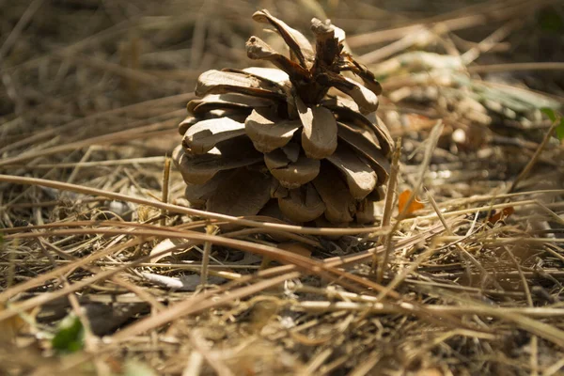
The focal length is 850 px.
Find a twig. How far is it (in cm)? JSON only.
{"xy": [533, 158], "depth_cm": 33.2}
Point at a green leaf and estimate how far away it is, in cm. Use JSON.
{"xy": [69, 335], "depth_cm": 24.1}
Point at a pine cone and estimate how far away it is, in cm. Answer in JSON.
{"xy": [287, 133], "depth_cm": 28.7}
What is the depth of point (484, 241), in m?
0.292
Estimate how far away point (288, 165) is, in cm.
28.8
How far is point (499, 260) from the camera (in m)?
0.292
